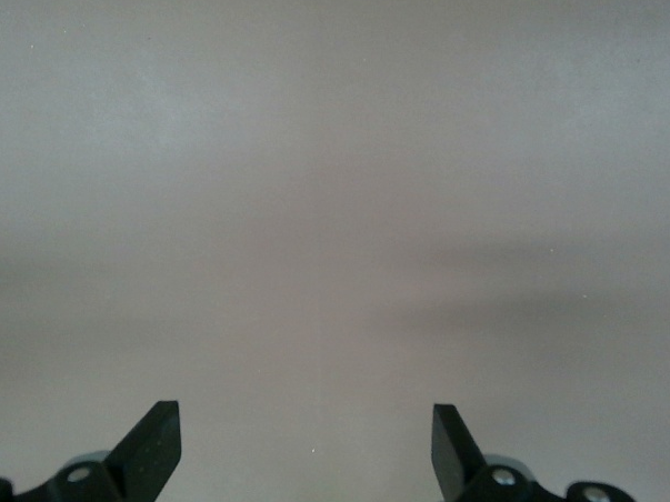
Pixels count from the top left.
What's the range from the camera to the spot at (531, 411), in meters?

0.595 m.

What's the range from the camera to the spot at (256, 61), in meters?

0.507 m.

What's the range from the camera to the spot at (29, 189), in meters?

0.540 m.

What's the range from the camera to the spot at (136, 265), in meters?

0.559 m.

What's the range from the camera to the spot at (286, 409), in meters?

0.599 m.

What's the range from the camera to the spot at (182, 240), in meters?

0.551 m.

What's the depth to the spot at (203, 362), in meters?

0.585 m.

